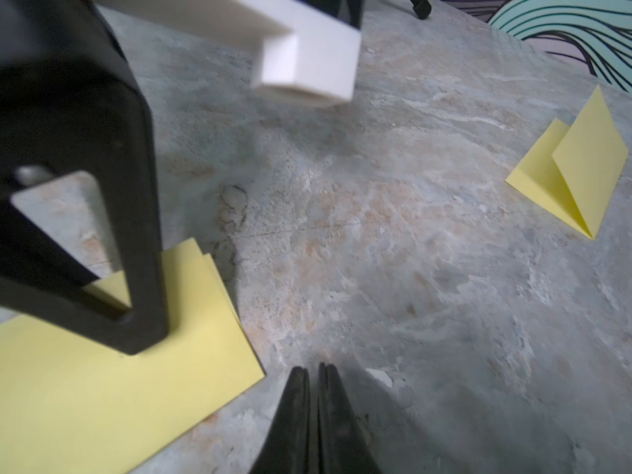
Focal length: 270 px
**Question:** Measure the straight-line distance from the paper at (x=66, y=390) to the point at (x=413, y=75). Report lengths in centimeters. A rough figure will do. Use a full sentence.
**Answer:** The straight-line distance between the paper at (x=66, y=390) and the point at (x=413, y=75) is 31 cm.

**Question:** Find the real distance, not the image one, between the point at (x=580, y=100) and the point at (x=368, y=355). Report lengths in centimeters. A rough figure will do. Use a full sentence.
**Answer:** The distance of the point at (x=580, y=100) from the point at (x=368, y=355) is about 34 cm.

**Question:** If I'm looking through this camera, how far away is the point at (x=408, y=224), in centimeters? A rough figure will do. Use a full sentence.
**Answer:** The point at (x=408, y=224) has a depth from the camera of 15 cm.

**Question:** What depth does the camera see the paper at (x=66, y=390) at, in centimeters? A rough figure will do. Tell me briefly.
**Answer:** The camera depth at the paper at (x=66, y=390) is 9 cm.

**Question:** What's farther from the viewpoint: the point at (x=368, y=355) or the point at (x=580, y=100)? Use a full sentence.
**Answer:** Ranking the point at (x=368, y=355) and the point at (x=580, y=100) by depth, the farther comes out as the point at (x=580, y=100).

